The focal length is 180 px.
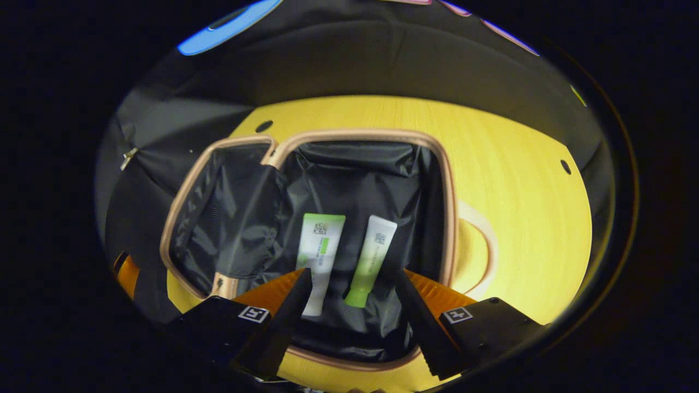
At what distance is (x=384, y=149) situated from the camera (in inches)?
8.65

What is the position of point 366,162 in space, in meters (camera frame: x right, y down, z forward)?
(0.023, -0.061, 0.237)

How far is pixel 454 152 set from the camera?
0.27 metres

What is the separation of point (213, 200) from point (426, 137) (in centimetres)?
35.1

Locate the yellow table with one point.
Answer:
[519, 180]

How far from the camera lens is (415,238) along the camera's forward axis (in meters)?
0.20

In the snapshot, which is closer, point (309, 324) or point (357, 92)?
point (309, 324)

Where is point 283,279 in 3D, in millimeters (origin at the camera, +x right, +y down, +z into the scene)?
(-53, 70, 118)

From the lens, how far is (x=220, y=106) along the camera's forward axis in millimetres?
329

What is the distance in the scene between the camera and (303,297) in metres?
0.11

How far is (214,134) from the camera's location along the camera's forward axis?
15.16 inches

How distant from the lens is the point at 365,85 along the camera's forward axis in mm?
319

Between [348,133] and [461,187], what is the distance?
0.20 metres

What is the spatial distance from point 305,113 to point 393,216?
1.111 ft

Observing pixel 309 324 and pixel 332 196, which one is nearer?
pixel 309 324

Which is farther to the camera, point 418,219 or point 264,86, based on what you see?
point 264,86

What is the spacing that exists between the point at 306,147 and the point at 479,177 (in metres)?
0.29

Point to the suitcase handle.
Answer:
[491,245]

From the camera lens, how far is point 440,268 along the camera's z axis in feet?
0.44
